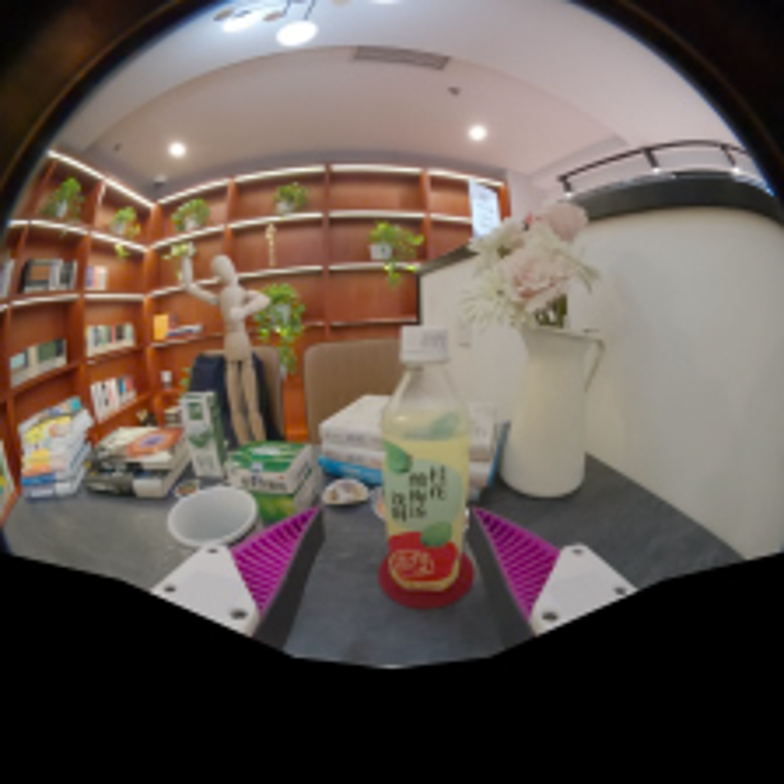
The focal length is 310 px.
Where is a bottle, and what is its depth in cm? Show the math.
Position in the image: (421, 421)
Edges: (386, 458), (467, 458)
Apparent size = 467 - 386 = 81 px
Actual size: about 4.7 cm
Distance from the camera = focal length * actual size / apparent size = 310 * 4.7 / 81 = 18.0 cm
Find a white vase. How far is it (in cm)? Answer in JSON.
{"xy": [544, 442], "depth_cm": 32.6}
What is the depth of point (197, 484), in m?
0.373
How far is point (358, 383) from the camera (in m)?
1.043
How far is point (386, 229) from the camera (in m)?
2.050
